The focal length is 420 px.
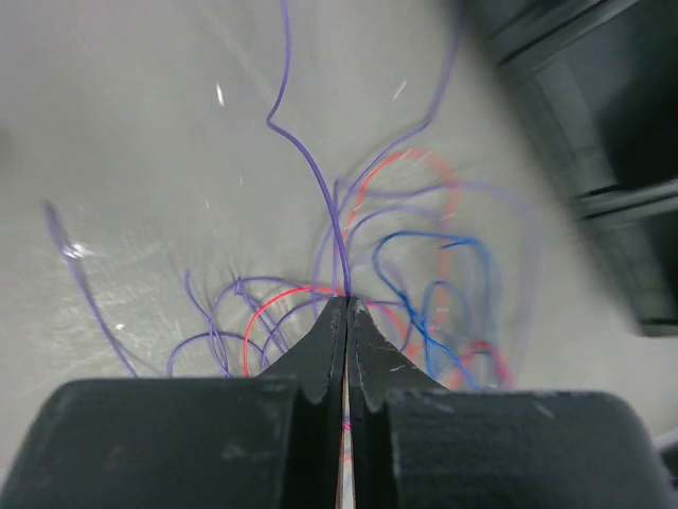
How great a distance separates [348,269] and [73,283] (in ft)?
0.572

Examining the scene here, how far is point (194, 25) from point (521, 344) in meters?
0.324

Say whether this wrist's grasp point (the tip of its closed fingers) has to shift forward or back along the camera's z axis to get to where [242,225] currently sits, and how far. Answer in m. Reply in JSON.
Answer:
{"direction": "forward", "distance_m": 0.119}

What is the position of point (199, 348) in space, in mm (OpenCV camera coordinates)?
(-99, 63, 281)

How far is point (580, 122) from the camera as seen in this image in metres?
0.252

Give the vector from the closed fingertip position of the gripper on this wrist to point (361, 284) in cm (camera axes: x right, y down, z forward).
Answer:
(1.1, 0.2, 14.5)

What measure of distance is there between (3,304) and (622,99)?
439mm

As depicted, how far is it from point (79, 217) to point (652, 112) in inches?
15.91

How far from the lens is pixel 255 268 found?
0.277 m

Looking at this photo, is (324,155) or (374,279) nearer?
(324,155)

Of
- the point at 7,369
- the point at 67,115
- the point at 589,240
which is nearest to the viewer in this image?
the point at 67,115

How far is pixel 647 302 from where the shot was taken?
0.302 meters

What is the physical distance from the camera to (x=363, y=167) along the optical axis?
276 mm

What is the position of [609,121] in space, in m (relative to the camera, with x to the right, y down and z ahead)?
(0.195, -0.098, 0.301)

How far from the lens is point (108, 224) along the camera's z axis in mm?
252

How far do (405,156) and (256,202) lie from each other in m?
0.104

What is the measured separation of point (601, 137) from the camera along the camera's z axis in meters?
0.303

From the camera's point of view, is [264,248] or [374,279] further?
[374,279]

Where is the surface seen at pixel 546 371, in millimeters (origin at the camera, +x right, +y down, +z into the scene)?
(170, 98, 346)

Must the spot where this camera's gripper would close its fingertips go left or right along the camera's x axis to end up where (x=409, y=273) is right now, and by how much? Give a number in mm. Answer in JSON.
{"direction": "right", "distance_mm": 46}

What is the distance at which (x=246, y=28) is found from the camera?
24.3 centimetres

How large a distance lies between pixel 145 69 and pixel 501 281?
0.918ft

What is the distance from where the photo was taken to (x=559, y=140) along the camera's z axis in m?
0.262

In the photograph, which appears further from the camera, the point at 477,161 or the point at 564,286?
the point at 564,286

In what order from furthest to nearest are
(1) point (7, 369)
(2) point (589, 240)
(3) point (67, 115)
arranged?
1. (2) point (589, 240)
2. (1) point (7, 369)
3. (3) point (67, 115)

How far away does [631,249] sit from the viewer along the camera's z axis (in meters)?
0.283

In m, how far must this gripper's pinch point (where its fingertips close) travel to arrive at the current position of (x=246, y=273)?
0.143
